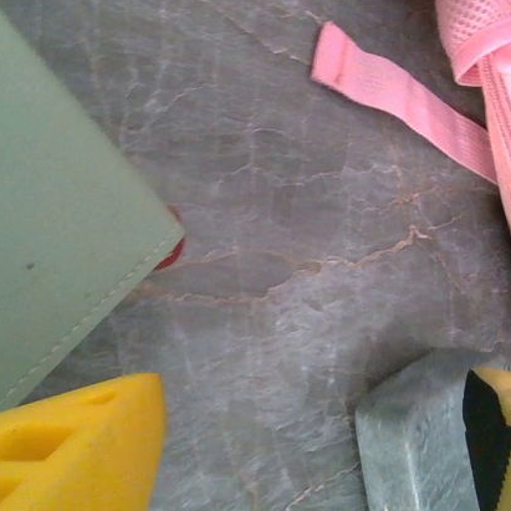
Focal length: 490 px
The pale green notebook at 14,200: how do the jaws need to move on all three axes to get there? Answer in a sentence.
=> The pale green notebook at 14,200 is 67 millimetres left, 27 millimetres up and 30 millimetres forward.
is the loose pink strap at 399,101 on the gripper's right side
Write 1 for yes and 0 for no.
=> 1
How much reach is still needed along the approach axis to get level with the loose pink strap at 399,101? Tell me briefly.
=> Around 146 millimetres to go.
